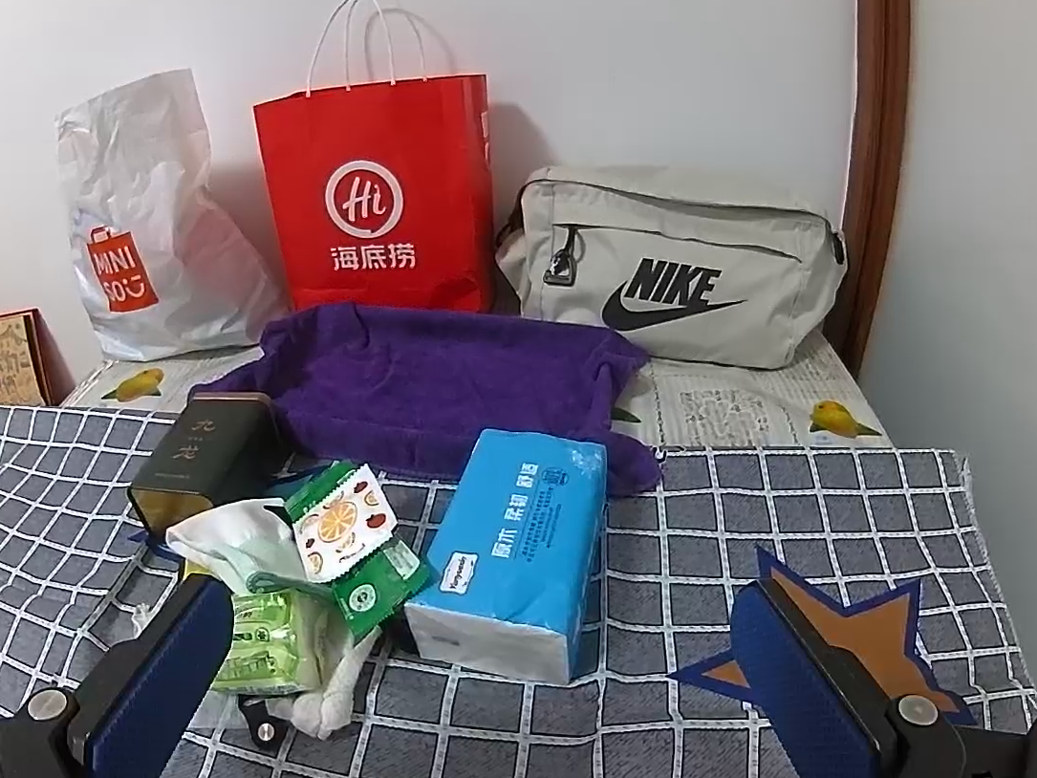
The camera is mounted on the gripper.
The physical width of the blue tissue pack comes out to 3 inches.
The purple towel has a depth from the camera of 22 inches.
